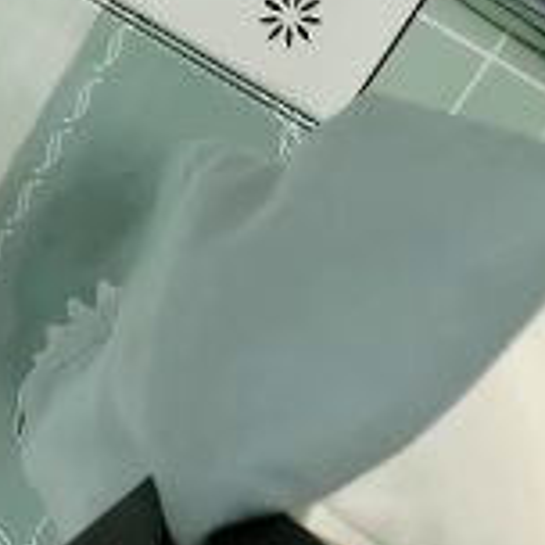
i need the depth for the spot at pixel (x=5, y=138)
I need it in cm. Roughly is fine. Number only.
50
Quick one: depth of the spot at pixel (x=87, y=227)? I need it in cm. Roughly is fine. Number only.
50
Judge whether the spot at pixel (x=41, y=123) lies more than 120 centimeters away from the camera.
no
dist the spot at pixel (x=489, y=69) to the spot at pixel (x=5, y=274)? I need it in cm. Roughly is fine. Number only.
30
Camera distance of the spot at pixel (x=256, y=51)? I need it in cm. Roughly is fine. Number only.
49
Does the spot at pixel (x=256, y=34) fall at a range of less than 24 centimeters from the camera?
no
